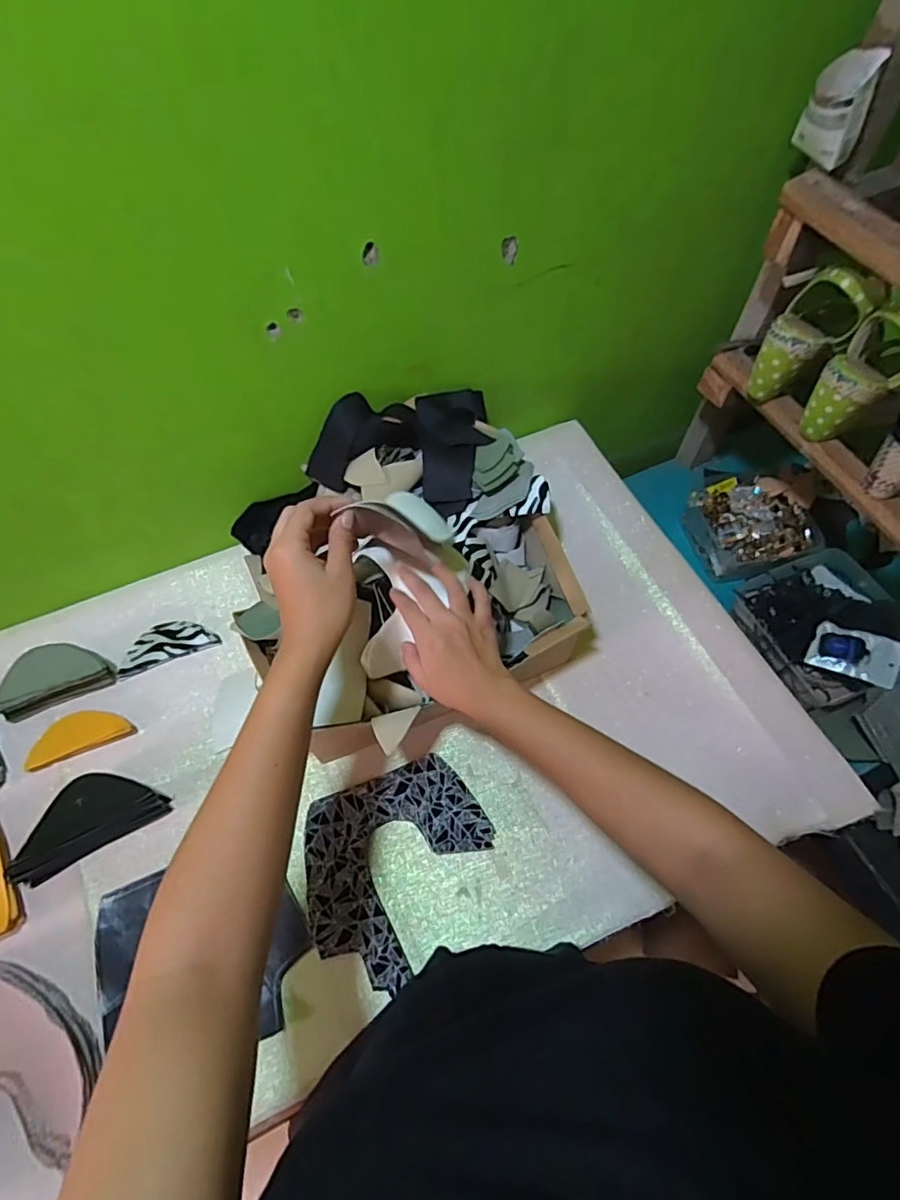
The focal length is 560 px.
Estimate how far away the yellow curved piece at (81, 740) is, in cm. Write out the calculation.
Endpoints: (24, 767), (134, 725)
Physical span ≈ 12.9 cm
Span in the image = √((134 - 24)² + (767 - 725)²) = 118 px
Distance from the camera = focal length × physical span / span in the image = 560 × 12.9 / 118 = 61.2 cm
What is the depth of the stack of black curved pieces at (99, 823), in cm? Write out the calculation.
Endpoints: (9, 880), (163, 794)
Physical span ≈ 18.2 cm
Span in the image = √((163 - 9)² + (880 - 794)²) = 176 px
Distance from the camera = focal length × physical span / span in the image = 560 × 18.2 / 176 = 57.9 cm
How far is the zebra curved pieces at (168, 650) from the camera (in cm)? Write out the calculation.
Endpoints: (117, 672), (219, 635)
Physical span ≈ 13.0 cm
Span in the image = √((219 - 117)² + (672 - 635)²) = 109 px
Distance from the camera = focal length × physical span / span in the image = 560 × 13.0 / 109 = 66.8 cm
